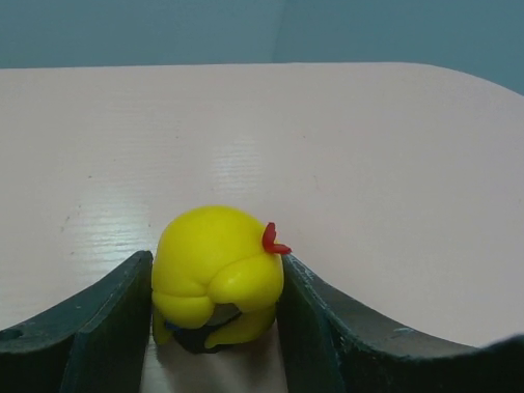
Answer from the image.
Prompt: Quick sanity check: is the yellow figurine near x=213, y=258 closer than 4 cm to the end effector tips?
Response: No.

